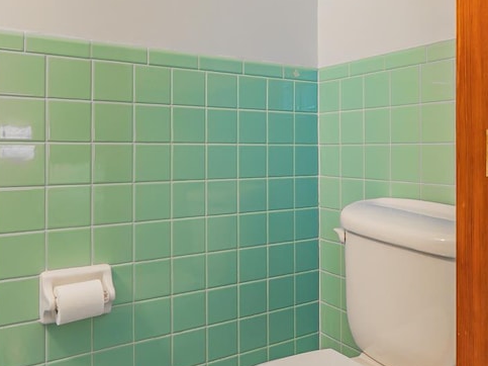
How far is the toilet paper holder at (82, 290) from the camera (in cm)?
117.7
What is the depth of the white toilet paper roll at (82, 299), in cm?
114.2
